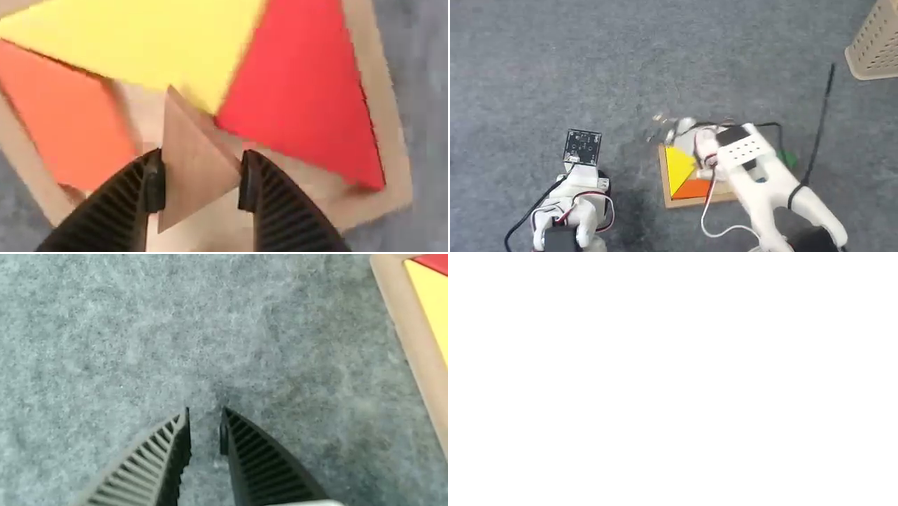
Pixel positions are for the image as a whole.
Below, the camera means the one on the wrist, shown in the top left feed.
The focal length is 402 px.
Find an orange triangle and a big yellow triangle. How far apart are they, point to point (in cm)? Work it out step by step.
Orange triangle: pixel (54, 108), depth: about 11.8 cm
Big yellow triangle: pixel (161, 28), depth: about 11.6 cm
Offset in the image plane: about 3.9 cm
Depth offset = 11.8 - 11.6 = 0.2 cm
Distance = sqrt(offset in the image plane^2 + depth offset^2) = sqrt(3.9^2 + 0.2^2) = 3.9 cm
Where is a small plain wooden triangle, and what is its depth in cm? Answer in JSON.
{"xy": [192, 152], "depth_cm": 11.3}
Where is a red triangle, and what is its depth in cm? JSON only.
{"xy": [302, 91], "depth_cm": 13.0}
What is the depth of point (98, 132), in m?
0.122
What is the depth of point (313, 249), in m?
0.087
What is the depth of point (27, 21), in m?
0.109
